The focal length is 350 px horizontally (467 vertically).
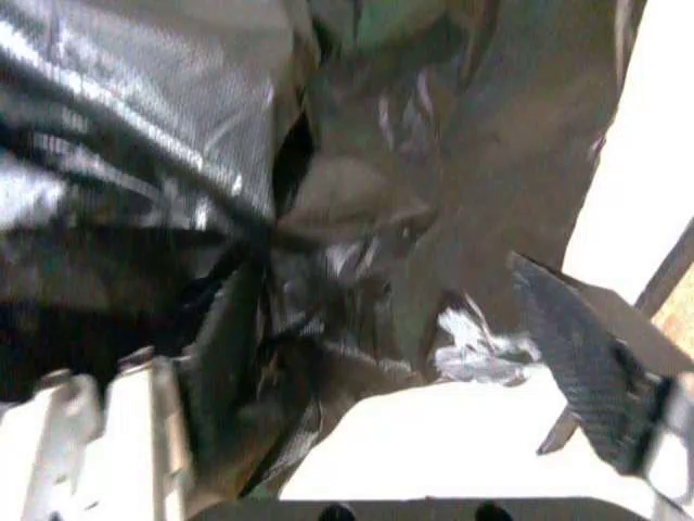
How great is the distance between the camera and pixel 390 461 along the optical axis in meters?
0.532

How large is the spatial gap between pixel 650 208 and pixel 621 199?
0.175 feet

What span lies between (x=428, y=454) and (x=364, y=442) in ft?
0.460

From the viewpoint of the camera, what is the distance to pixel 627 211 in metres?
0.358

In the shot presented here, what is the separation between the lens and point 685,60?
0.274 metres

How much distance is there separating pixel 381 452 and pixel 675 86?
1.447ft

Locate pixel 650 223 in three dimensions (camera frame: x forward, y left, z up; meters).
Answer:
(0.380, -0.342, 0.031)

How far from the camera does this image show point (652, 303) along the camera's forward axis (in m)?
0.468

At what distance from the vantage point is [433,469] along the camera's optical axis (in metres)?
0.590

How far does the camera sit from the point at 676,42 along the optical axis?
0.263 metres

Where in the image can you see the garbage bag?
(325, 217)

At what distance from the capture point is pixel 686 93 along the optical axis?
294 mm

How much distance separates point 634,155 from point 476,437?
0.386 meters

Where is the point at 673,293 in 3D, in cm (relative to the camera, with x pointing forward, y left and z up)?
(46.4, -45.0, -3.3)

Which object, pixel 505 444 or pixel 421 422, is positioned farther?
pixel 505 444

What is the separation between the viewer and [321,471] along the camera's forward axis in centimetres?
48.1
